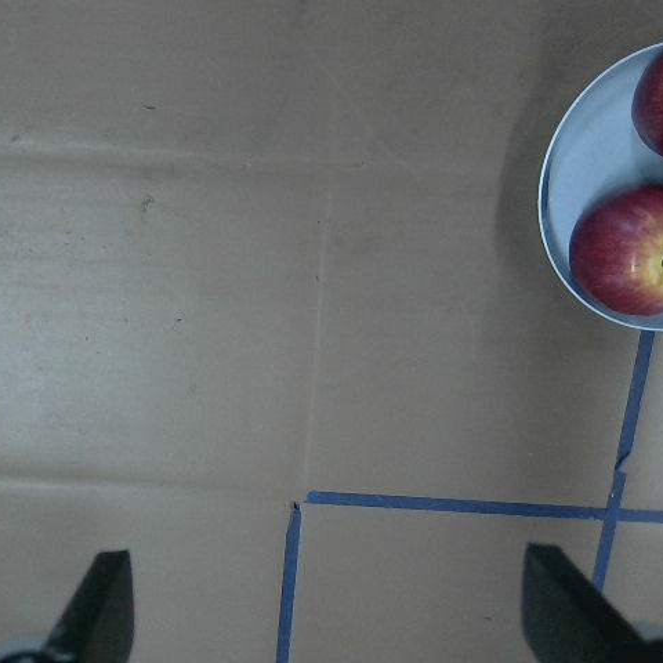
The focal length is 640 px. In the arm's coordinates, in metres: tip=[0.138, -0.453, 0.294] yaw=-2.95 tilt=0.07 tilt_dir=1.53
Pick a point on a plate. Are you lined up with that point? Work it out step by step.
Plate: at (597, 155)
Where the gripper would land: (301, 347)
Offset right in the image: about 0.194 m
Offset up in the image: about 0.128 m
Image right, in the arm's axes = (cos(yaw), sin(yaw)) = (cos(-2.95), sin(-2.95)) = (-0.982, -0.190)
Image up, in the arm's axes = (-sin(yaw), cos(yaw)) = (0.190, -0.982)
Move = offset right * image right + offset up * image up = 0.194 * (-0.982, -0.190) + 0.128 * (0.190, -0.982) = (-0.166, -0.163) m
Goal = tip + move = (0.138, -0.453) + (-0.166, -0.163) = (-0.028, -0.616) m
Length of the move = sqrt((-0.166)^2 + (-0.163)^2) = 0.233 m
Lined up (within 0.02 m)? 0.233 >= 0.02, so no
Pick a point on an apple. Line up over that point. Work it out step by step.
Apple: at (642, 245)
Where the gripper would land: (301, 347)
Offset right in the image: about 0.194 m
Offset up in the image: about 0.071 m
Image right, in the arm's axes = (cos(yaw), sin(yaw)) = (cos(-2.95), sin(-2.95)) = (-0.982, -0.190)
Image up, in the arm's axes = (-sin(yaw), cos(yaw)) = (0.190, -0.982)
Move = offset right * image right + offset up * image up = 0.194 * (-0.982, -0.190) + 0.071 * (0.190, -0.982) = (-0.177, -0.107) m
Goal = tip + move = (0.138, -0.453) + (-0.177, -0.107) = (-0.039, -0.560) m
Length of the move = sqrt((-0.177)^2 + (-0.107)^2) = 0.207 m
Lined up before the move (within 0.02 m)? 0.207 >= 0.02, so no
